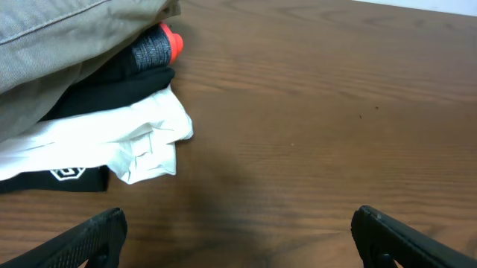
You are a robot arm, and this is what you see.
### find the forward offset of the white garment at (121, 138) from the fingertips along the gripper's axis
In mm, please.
101 mm

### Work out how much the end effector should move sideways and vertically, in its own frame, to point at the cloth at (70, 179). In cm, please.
13.2 cm left and 4.3 cm down

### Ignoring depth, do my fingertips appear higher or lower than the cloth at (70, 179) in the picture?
lower

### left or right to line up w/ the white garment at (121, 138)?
left

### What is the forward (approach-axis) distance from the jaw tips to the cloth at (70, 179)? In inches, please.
3.2 in

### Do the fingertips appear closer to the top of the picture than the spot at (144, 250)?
yes

